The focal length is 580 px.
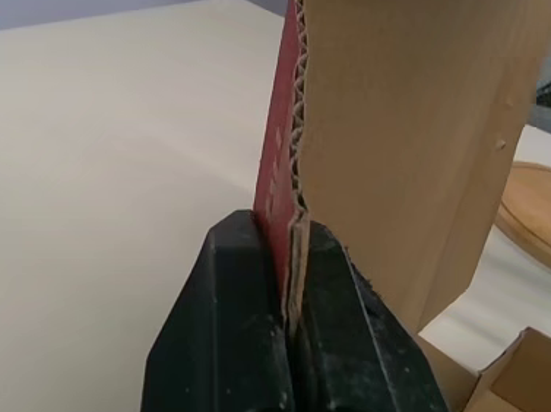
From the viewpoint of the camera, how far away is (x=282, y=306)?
0.068m

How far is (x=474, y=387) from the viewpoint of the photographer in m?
0.315

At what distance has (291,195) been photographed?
74 millimetres

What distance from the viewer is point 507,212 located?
1.694 ft

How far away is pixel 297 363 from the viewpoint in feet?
0.212

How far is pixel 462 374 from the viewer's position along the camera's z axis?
33.2 centimetres

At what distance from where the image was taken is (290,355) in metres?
0.066
